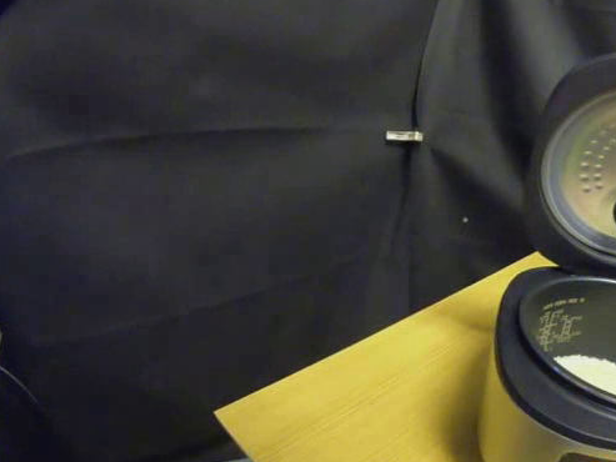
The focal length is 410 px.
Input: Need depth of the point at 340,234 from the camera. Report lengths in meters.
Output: 0.963
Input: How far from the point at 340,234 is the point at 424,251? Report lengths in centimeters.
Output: 26.0
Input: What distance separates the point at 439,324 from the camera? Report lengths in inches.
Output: 20.5
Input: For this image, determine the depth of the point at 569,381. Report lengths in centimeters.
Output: 19.0
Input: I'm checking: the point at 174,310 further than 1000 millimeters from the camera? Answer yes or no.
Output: No
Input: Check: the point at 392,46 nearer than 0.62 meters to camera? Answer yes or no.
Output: No
